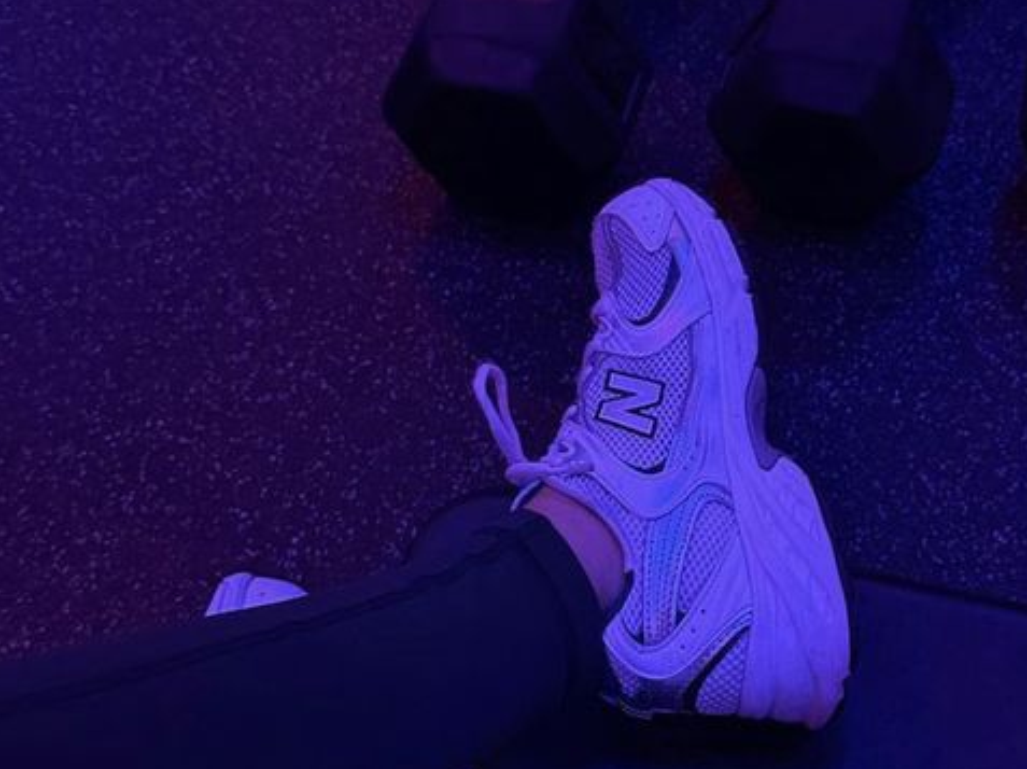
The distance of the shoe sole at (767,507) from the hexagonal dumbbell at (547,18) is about 0.26 metres.
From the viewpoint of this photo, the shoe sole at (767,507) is 0.95 metres away.
